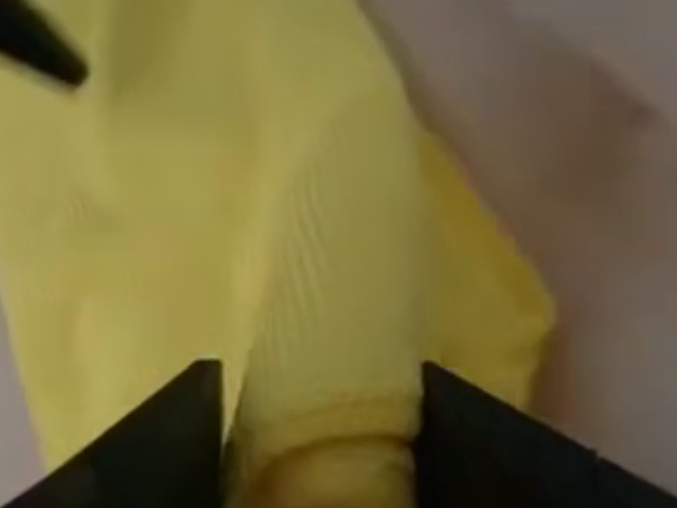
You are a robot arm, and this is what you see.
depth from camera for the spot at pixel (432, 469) 9.5 cm
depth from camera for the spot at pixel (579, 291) 13.3 cm
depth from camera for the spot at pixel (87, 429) 16.0 cm
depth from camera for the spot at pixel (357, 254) 11.3 cm
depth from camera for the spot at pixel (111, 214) 17.0 cm
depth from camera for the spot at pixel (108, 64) 17.9 cm
